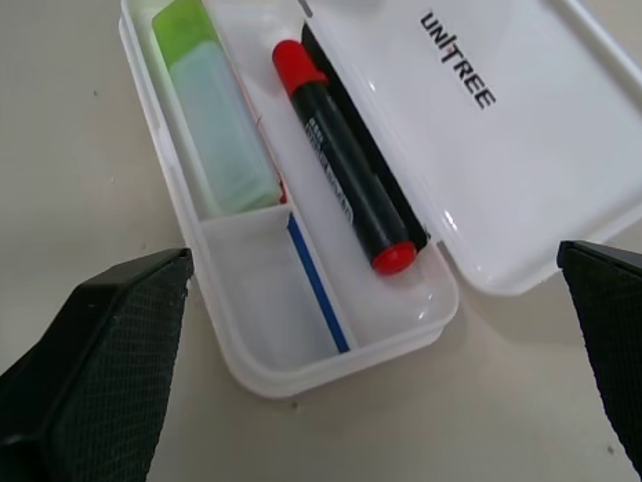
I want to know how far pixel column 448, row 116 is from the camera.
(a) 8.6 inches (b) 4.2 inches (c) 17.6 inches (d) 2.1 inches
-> (a) 8.6 inches
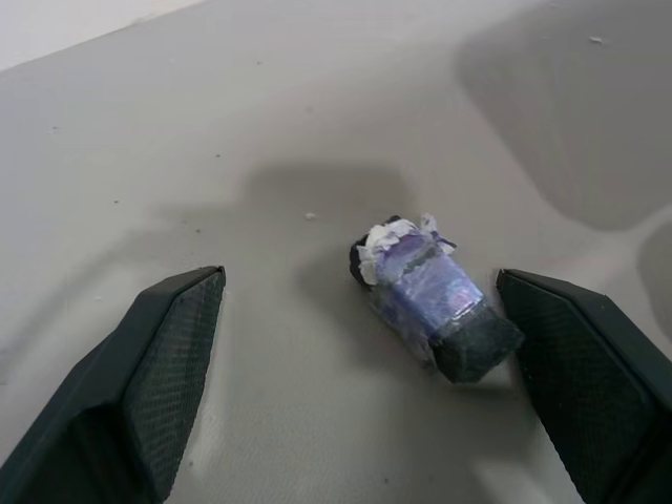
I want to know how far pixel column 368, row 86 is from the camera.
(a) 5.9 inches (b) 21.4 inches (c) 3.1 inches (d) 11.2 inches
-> (a) 5.9 inches
